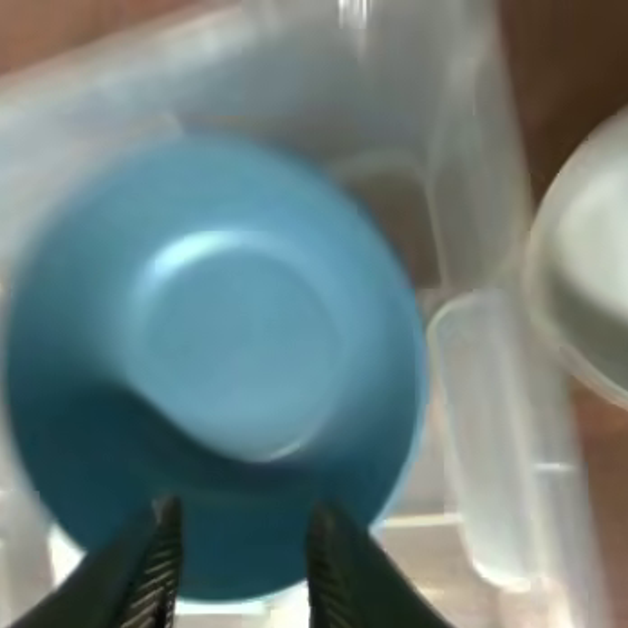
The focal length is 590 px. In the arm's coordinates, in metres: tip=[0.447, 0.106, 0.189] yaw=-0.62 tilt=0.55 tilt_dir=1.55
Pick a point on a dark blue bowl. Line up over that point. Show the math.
Dark blue bowl: at (215, 352)
Where the gripper would land: (359, 417)
Offset right in the image: about -0.066 m
Offset up in the image: about 0.025 m
Image right, in the arm's axes = (cos(yaw), sin(yaw)) = (cos(-0.62), sin(-0.62)) = (0.814, -0.581)
Image up, in the arm's axes = (-sin(yaw), cos(yaw)) = (0.581, 0.814)
Move = offset right * image right + offset up * image up = -0.066 * (0.814, -0.581) + 0.025 * (0.581, 0.814) = (-0.039, 0.059) m
Goal = tip + move = (0.447, 0.106) + (-0.039, 0.059) = (0.408, 0.165) m
Length of the move = sqrt((-0.039)^2 + 0.059^2) = 0.071 m
Lined up to begin with (within 0.02 m)? 0.071 >= 0.02, so no
